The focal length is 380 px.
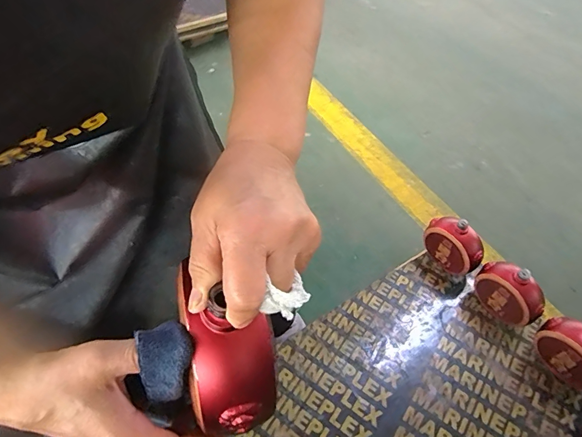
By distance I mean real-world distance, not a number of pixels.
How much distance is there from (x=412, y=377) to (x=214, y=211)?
0.716 m

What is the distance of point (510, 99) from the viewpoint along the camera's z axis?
1560 millimetres

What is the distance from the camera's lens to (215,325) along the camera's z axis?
247mm

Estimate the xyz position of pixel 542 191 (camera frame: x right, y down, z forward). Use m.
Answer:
(0.850, -0.089, 1.256)

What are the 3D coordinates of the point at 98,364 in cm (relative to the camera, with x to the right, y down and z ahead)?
(-11.5, 8.8, 23.6)

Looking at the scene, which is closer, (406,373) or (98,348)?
(98,348)

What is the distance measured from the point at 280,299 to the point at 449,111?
4.898 ft

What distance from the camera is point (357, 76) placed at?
64.65 inches

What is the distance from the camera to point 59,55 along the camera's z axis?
0.200 meters

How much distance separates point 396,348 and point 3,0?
0.840 metres

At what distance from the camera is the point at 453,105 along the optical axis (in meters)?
1.510

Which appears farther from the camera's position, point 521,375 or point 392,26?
point 392,26

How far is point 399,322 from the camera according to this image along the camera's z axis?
86.3 centimetres

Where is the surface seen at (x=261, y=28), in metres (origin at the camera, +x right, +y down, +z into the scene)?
(-0.021, -0.142, 0.288)

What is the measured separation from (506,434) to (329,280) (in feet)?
1.827

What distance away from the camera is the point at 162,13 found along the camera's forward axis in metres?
0.216

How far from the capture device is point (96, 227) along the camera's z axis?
484mm

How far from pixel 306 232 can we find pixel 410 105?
1.438 meters

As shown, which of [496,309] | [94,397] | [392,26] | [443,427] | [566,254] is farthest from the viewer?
[392,26]

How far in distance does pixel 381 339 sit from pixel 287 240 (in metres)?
0.698

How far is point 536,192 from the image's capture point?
1.241 m

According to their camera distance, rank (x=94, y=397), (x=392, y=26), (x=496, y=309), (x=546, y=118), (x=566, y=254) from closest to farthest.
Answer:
(x=94, y=397) < (x=496, y=309) < (x=566, y=254) < (x=546, y=118) < (x=392, y=26)

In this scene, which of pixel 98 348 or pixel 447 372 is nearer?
pixel 98 348
